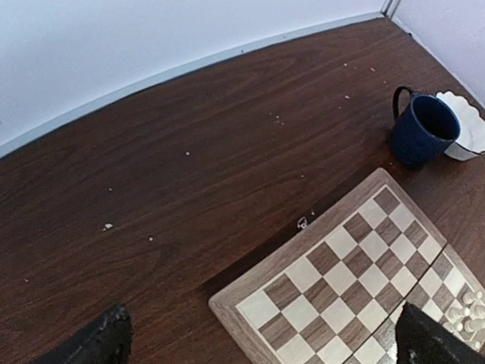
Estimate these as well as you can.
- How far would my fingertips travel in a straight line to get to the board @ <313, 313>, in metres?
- Around 0.243 metres
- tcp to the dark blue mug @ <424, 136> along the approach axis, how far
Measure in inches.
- Around 12.4 inches
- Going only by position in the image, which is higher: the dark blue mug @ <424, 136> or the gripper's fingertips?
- The dark blue mug @ <424, 136>
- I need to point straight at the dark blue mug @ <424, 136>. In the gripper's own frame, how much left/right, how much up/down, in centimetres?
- 21.7 centimetres right, 4.4 centimetres down
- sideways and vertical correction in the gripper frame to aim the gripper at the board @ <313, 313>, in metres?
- 0.050 metres right, 0.184 metres down
